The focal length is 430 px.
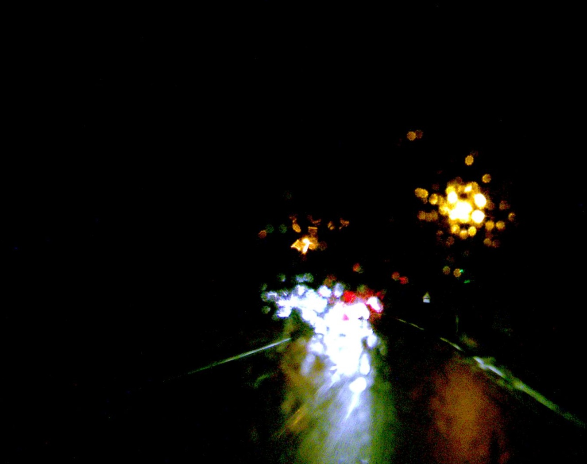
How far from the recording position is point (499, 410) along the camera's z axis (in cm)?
552

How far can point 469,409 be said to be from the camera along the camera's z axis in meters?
5.51

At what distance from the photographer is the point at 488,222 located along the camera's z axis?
1339 inches

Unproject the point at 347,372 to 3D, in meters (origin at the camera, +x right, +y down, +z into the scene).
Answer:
(1.14, 3.16, 9.64)

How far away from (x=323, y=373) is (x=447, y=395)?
3.82 meters

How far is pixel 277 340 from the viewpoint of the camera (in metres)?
19.8

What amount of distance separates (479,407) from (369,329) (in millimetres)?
22609

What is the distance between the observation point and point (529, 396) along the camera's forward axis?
20.4ft

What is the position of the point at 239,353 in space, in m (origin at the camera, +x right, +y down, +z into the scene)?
(-1.84, 4.03, 15.12)

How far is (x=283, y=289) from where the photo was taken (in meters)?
26.9

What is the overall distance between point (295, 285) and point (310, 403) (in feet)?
66.2

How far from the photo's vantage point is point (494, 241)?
109 ft

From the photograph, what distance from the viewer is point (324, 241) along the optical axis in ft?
88.8

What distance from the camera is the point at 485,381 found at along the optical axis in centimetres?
757

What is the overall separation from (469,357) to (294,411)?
7.59 meters

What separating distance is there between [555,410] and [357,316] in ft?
74.9

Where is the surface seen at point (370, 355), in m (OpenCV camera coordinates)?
(2.30, 3.82, 13.30)

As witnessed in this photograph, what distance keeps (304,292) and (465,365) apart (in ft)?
56.5
